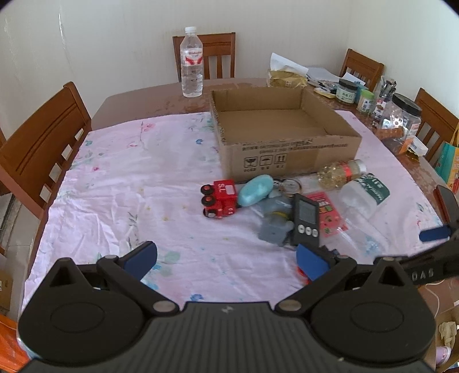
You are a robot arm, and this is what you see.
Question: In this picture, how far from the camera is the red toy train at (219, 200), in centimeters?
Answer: Around 28.5 centimeters

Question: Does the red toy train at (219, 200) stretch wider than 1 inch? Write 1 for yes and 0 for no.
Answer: 1

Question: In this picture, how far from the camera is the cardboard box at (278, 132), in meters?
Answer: Around 0.424 meters

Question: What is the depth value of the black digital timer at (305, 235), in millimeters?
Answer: Around 248 millimeters

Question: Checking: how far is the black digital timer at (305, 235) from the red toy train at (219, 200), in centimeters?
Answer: Around 12.1 centimeters

